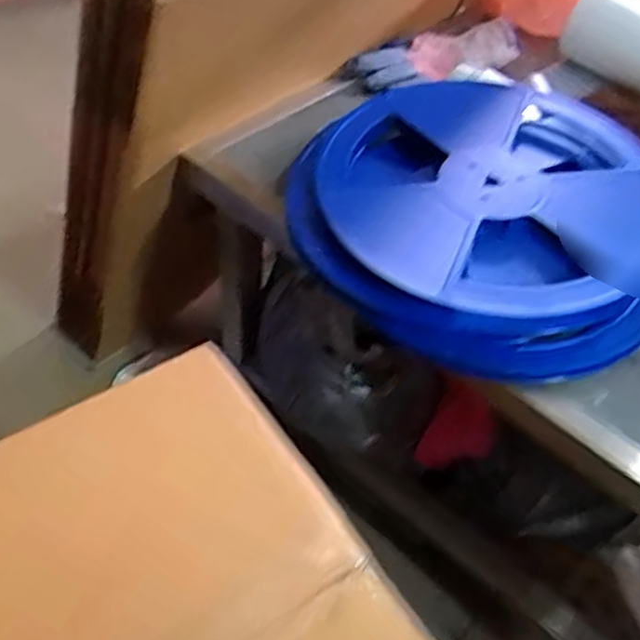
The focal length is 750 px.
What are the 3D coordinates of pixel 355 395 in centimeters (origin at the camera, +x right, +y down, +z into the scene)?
(3.8, 7.9, 79.5)

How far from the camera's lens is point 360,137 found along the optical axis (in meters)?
0.748

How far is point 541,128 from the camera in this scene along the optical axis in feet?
2.535

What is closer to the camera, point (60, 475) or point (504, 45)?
point (60, 475)

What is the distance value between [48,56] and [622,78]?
1.338 m

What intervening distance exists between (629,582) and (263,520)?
69.2cm

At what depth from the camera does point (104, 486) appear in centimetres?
45.6

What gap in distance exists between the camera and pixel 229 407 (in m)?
0.480

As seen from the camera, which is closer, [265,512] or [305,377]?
[265,512]

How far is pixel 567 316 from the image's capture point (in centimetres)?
60.1

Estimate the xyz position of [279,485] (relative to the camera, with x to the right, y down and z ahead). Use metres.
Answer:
(-0.024, 0.098, 0.451)

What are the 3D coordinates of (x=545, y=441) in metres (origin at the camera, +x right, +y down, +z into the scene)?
(0.182, 0.098, 0.610)

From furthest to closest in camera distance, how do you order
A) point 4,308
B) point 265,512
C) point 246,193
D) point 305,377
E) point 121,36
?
1. point 4,308
2. point 305,377
3. point 246,193
4. point 121,36
5. point 265,512

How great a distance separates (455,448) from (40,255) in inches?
33.86

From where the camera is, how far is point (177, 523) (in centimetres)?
44.5

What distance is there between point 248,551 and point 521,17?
2.652 feet

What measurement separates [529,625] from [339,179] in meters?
0.512

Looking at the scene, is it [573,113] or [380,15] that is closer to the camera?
[573,113]

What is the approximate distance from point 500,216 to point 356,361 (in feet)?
0.686

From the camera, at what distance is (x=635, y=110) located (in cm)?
83.7

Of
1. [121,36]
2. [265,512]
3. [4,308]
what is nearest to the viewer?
[265,512]

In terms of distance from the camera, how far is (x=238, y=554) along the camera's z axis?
43.3cm

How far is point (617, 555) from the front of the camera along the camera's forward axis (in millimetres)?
942
